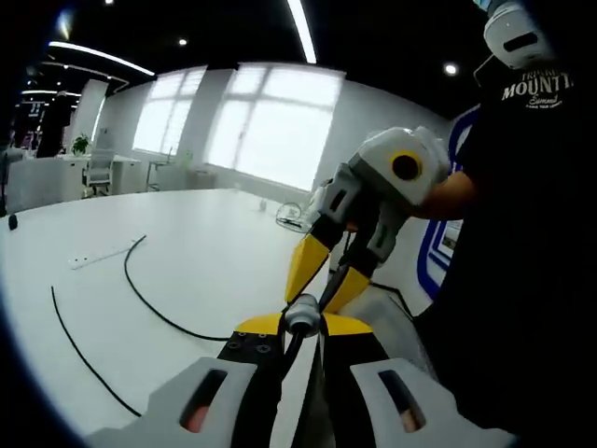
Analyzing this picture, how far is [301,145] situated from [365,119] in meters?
0.909

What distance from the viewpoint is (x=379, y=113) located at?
2.111 m

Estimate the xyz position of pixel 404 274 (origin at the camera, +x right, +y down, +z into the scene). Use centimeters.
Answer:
(139.5, 65.3, 235.7)

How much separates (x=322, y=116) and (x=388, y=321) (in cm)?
261.5

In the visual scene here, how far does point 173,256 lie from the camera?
1.656ft

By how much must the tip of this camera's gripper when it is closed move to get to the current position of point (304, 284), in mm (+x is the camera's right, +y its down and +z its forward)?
(-1, -18, 19)

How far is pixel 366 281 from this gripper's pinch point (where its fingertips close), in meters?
0.058

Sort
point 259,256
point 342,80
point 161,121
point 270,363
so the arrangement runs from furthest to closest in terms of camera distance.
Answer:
point 161,121
point 342,80
point 259,256
point 270,363

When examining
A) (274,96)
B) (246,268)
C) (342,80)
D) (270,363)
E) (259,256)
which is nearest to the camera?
(270,363)

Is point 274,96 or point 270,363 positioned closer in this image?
point 270,363

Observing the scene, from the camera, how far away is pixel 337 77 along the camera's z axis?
2.168m

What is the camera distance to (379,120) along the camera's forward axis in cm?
212.9

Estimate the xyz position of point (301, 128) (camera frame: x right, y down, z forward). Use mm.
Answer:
(4, -1316, 2412)

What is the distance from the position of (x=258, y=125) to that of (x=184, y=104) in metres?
1.849

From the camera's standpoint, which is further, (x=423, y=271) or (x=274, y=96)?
(x=274, y=96)

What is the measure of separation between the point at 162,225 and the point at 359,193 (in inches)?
31.05

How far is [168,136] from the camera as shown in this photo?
288.8 centimetres

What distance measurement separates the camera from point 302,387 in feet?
0.815

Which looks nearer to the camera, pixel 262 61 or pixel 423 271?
pixel 423 271

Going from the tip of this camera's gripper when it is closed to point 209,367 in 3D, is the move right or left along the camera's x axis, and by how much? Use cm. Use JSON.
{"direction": "left", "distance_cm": 3.8}

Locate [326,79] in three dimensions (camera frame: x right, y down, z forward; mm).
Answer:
(360, -2072, 2205)

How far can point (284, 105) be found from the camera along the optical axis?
239.4 cm

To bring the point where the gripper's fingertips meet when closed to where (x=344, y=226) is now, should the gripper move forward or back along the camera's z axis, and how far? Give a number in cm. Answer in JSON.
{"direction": "forward", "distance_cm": 4.7}

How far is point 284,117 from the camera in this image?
7.971 feet

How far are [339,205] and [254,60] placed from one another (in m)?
3.490

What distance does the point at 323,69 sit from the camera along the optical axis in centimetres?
215.0

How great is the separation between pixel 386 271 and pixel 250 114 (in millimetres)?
2954
